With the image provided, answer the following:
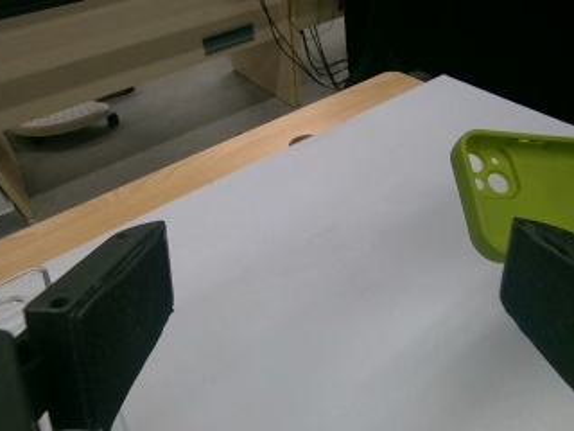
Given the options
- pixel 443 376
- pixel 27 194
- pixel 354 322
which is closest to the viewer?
pixel 443 376

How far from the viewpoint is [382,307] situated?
1.025 ft

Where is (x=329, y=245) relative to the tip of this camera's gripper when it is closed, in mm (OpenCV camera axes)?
(27, 20, 253)

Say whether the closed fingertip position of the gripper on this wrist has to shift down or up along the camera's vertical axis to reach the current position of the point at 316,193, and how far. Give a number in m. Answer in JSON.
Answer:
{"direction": "up", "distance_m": 0.032}

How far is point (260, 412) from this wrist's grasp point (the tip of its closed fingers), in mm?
199

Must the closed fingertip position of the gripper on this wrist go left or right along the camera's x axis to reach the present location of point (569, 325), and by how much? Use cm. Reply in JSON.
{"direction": "right", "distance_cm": 4.2}

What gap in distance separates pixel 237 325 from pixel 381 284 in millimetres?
124

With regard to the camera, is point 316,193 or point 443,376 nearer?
point 443,376

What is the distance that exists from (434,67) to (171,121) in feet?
3.838

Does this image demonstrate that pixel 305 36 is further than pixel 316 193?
Yes

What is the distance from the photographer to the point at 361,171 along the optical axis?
17.35 inches

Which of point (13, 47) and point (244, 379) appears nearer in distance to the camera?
point (244, 379)

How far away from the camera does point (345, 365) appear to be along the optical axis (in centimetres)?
28.1

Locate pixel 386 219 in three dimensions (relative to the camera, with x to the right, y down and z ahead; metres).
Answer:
(0.099, 0.004, 0.382)

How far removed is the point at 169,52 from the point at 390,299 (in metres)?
1.346

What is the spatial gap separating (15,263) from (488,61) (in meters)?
1.257

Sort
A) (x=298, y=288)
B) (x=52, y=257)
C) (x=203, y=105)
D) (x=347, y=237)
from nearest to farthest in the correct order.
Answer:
1. (x=298, y=288)
2. (x=347, y=237)
3. (x=52, y=257)
4. (x=203, y=105)

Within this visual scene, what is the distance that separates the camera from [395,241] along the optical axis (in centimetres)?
36.0

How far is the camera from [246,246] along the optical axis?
0.374 m

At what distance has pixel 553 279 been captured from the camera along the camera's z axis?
0.077m

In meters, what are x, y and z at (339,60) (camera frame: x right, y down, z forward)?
(0.256, -0.745, 1.857)

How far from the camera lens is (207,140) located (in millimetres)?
1685

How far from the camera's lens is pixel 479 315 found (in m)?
0.298

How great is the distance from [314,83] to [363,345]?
68.88 inches

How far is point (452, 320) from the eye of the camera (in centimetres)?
29.7

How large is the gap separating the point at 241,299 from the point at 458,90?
43.5 centimetres

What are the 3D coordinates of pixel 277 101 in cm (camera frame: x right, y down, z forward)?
(-4.6, -54.8, 187.4)
